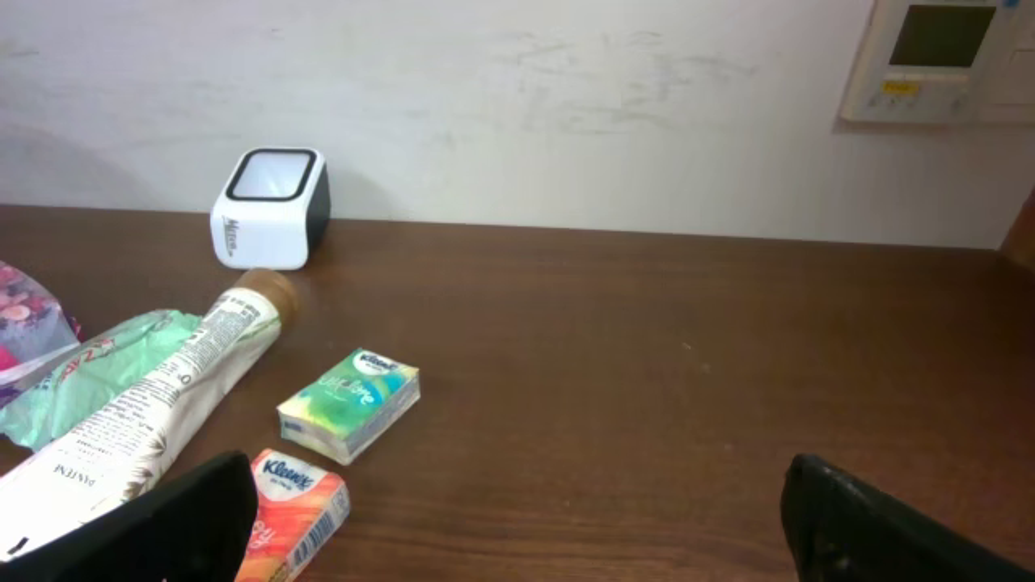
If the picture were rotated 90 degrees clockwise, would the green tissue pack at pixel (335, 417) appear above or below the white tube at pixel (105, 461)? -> below
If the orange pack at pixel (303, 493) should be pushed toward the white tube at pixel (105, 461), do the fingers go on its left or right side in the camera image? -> right
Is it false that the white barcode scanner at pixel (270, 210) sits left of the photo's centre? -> no
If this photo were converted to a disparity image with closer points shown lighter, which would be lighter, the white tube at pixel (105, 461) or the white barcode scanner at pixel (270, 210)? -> the white tube
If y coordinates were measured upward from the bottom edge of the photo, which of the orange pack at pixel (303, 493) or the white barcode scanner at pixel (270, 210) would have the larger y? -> the white barcode scanner
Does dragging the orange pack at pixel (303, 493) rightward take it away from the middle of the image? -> no
